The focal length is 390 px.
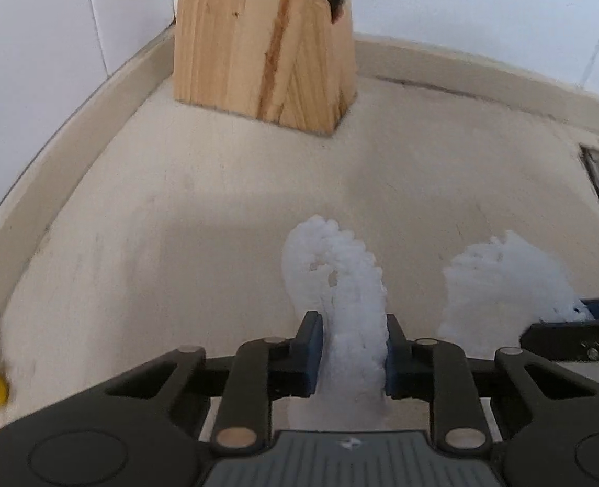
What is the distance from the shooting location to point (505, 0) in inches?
10.86

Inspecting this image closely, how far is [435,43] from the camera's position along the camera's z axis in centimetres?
33.3

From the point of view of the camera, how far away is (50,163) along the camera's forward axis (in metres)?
0.24

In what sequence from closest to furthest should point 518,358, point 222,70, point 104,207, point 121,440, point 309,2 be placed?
1. point 121,440
2. point 518,358
3. point 309,2
4. point 104,207
5. point 222,70

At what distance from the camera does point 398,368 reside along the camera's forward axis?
0.325 ft

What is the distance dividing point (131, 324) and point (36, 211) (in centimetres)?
11.9

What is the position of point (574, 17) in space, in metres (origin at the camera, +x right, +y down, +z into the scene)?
(0.258, -0.220, 0.259)

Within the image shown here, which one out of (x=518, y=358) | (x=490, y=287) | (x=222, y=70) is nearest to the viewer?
(x=518, y=358)

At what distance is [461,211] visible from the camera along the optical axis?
26.0cm

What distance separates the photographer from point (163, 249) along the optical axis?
0.787ft

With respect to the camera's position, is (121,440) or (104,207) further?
(104,207)

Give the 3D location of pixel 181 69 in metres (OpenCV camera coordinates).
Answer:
(-0.106, -0.147, 0.302)

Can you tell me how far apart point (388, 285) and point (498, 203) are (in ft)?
0.39

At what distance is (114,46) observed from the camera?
291 mm

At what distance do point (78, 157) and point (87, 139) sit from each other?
1.8cm

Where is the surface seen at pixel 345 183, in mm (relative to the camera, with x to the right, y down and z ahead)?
(32, -42, 274)

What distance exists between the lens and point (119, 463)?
2.04 inches

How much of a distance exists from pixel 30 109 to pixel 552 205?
405 millimetres

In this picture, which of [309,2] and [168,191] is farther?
[168,191]

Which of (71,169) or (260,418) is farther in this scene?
(71,169)

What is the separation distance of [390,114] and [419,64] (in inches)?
2.85

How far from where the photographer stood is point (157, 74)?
13.79 inches

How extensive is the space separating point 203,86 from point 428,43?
8.66 inches
